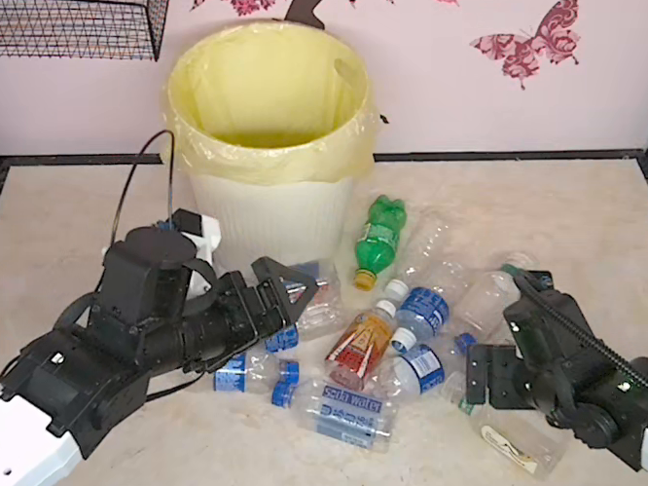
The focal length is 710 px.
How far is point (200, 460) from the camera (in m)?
0.900
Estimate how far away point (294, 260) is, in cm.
102.7
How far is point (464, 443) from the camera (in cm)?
90.8
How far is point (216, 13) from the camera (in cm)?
106.5
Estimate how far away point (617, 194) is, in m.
1.196
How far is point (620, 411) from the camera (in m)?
0.568
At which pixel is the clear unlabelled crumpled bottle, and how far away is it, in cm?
(430, 249), 105.2 cm
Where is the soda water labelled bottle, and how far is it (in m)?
(351, 417), 0.874 m
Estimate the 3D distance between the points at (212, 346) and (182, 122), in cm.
34.6
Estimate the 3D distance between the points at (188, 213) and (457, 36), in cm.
62.1
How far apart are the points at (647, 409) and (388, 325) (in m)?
0.438
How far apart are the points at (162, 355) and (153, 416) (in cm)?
40.0
